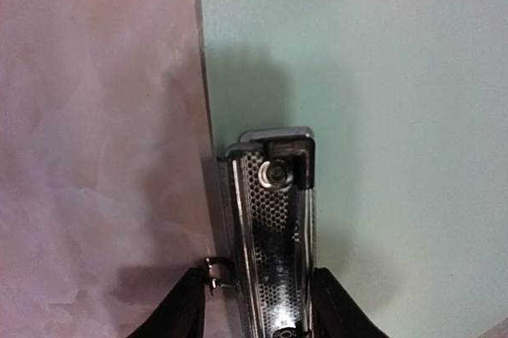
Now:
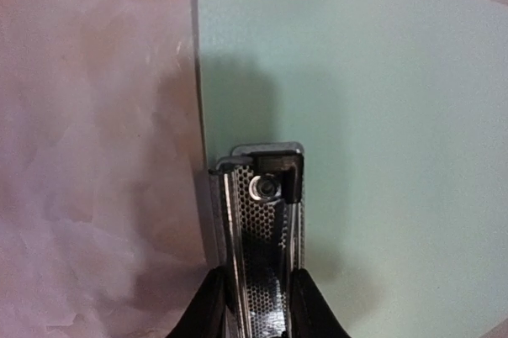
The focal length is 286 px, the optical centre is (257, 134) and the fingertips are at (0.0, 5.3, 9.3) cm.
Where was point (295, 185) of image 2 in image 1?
[306, 171]
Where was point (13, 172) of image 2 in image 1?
[18, 138]
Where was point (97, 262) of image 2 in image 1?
[102, 232]
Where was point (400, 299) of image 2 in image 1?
[415, 293]
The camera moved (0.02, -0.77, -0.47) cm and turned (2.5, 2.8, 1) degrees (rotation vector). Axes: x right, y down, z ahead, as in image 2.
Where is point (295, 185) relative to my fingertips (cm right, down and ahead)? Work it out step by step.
Match in image 1: (306, 171)
Lens distortion: small
With the camera's turn undone = (306, 171) rotated by (-2.5, -2.8, -1) degrees = (293, 183)
Parallax in x = 293 − 295 = -2 px, too small to triangulate
Depth ≈ 8.4 cm
Right of the camera = (x − centre x) × depth / focal length = (295 − 257) × 8.4 / 286 = 1.1 cm
Down from the camera = (y − centre y) × depth / focal length = (185 − 134) × 8.4 / 286 = 1.5 cm
From the fingertips = (right, down, depth) − fingertips = (1.1, 1.5, 8.4) − (0.0, 5.3, 9.3) = (1.1, -3.8, -0.9) cm
If I closed now, would that point be between the fingertips? no
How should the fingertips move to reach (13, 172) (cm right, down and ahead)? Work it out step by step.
Match in image 1: (18, 138)
Lens distortion: too large to triangulate
Depth ≈ 7.8 cm
Right of the camera ≈ -9.0 cm
Down from the camera ≈ 1.4 cm
From the fingertips = (right, down, depth) − fingertips = (-9.0, 1.4, 7.8) − (0.0, 5.3, 9.3) = (-9.0, -3.9, -1.5) cm
If I closed now, would that point be between the fingertips? no
